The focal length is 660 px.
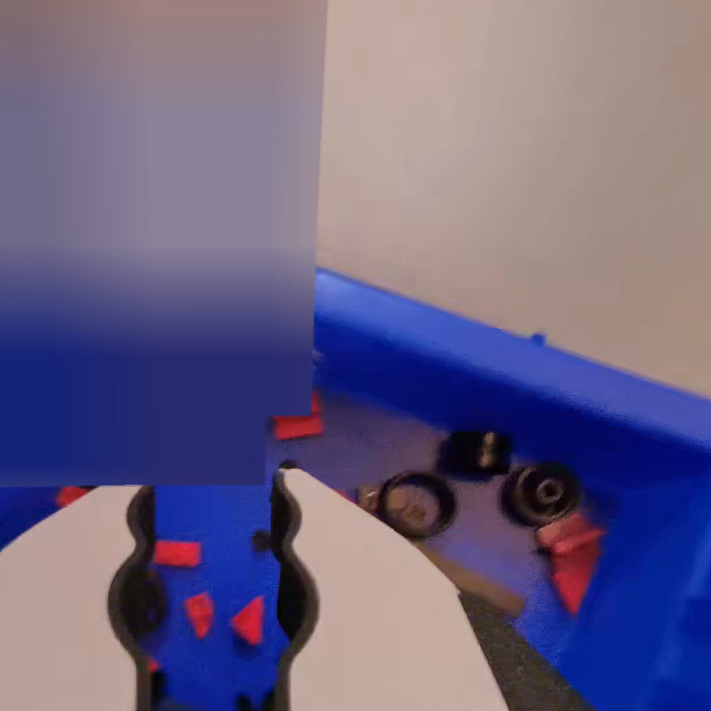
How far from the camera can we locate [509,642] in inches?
3.39

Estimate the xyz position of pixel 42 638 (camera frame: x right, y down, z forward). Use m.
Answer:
(-0.040, 0.036, 0.073)

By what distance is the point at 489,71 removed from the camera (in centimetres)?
29.5

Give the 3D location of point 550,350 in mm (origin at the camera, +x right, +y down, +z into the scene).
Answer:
(52, 3, 206)

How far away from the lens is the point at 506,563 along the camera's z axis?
232 millimetres

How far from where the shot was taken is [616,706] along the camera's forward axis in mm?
182

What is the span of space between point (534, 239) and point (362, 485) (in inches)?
4.39

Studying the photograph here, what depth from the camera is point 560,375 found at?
0.203 m

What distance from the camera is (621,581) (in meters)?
0.212

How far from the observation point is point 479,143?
285 mm

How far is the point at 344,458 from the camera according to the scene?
241 mm

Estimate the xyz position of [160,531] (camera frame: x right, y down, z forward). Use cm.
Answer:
(-7.2, 6.5, 22.6)

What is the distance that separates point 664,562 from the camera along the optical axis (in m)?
0.200
